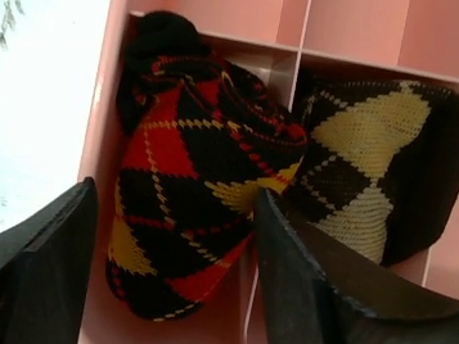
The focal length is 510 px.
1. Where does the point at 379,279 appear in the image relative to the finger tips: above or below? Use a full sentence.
The point at 379,279 appears below the finger tips in the image.
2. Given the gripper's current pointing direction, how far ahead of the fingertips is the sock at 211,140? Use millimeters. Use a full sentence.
The fingertips would draw level with the sock at 211,140 after a forward move of 12 millimeters.
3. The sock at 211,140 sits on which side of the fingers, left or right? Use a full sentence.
The side of the gripper that the sock at 211,140 is on is the right.
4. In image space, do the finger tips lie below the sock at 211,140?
Yes.
